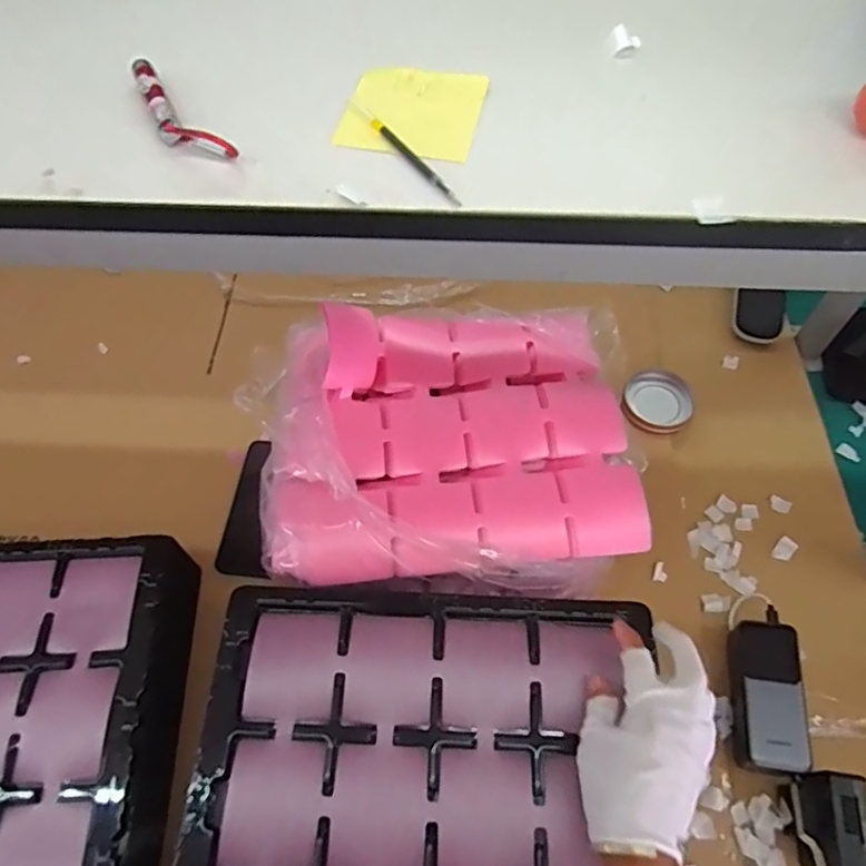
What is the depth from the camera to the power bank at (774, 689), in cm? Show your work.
Edges: (769, 605), (787, 773)
Physical span parallel to the image plane ≈ 16.2 cm
Span in the image = √((787 - 769)² + (773 - 605)²) = 169 px
Focal length ≈ 630 px
Distance from the camera = focal length × physical span / span in the image = 630 × 16.2 / 169 = 60.4 cm
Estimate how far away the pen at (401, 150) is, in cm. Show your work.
Edges: (349, 99), (462, 205)
Physical span parallel to the image plane ≈ 8.5 cm
Span in the image = √((462 - 349)² + (205 - 99)²) = 155 px
Distance from the camera = focal length × physical span / span in the image = 630 × 8.5 / 155 = 34.5 cm
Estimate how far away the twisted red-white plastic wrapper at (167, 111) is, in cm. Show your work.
Edges: (132, 61), (233, 160)
Physical span parallel to the image plane ≈ 7.8 cm
Span in the image = √((233 - 132)² + (160 - 61)²) = 141 px
Distance from the camera = focal length × physical span / span in the image = 630 × 7.8 / 141 = 34.9 cm
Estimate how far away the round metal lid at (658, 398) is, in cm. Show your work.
Edges: (621, 402), (693, 402)
Physical span parallel to the image plane ≈ 9.2 cm
Span in the image = 693 - 621 = 72 px
Distance from the camera = focal length × physical span / span in the image = 630 × 9.2 / 72 = 80.5 cm
